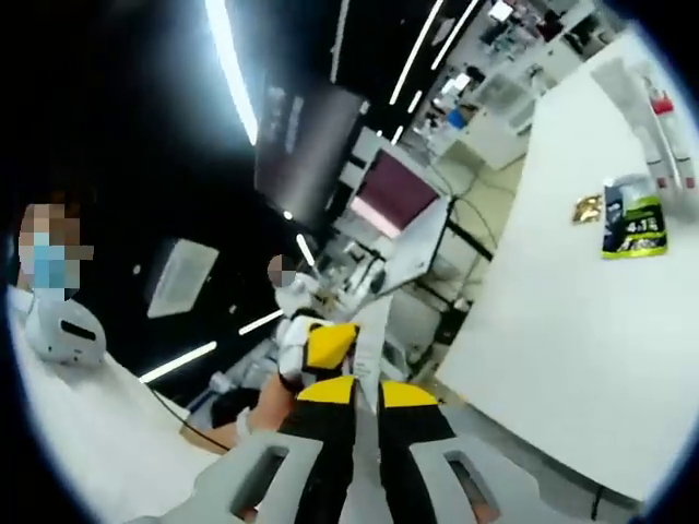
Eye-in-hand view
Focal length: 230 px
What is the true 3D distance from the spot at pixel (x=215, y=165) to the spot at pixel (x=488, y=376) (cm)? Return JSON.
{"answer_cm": 280.0}
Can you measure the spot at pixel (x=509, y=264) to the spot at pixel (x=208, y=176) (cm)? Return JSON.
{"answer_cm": 274.1}
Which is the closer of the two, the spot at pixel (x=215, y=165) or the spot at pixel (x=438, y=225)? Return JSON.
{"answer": "spot at pixel (x=438, y=225)"}
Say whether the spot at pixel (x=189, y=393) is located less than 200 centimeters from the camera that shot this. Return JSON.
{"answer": false}
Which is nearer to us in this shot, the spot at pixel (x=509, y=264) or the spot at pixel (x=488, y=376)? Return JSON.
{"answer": "spot at pixel (x=488, y=376)"}
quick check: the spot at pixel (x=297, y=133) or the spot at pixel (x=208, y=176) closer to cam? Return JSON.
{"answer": "spot at pixel (x=297, y=133)"}
